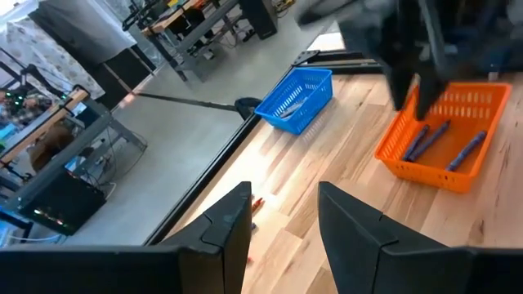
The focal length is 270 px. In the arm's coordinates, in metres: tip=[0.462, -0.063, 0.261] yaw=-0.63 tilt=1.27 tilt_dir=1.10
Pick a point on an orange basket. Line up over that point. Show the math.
Orange basket: pixel (482, 101)
Going straight down, the gripper lands: below the picture
Offset right in the picture ≈ 0.212 m
Offset up in the picture ≈ 0.241 m
Picture right, in the arm's axes = (cos(yaw), sin(yaw)) = (cos(-0.63), sin(-0.63)) = (0.808, -0.589)
Picture up, in the arm's axes = (-sin(yaw), cos(yaw)) = (0.589, 0.808)
Move = offset right * picture right + offset up * picture up = 0.212 * (0.808, -0.589) + 0.241 * (0.589, 0.808) = (0.313, 0.070) m
New position = tip + move = (0.462, -0.063) + (0.313, 0.070) = (0.775, 0.007) m
Length of the move = sqrt(0.313^2 + 0.070^2) = 0.321 m
Lined up to begin with (within 0.02 m)? 0.321 >= 0.02, so no
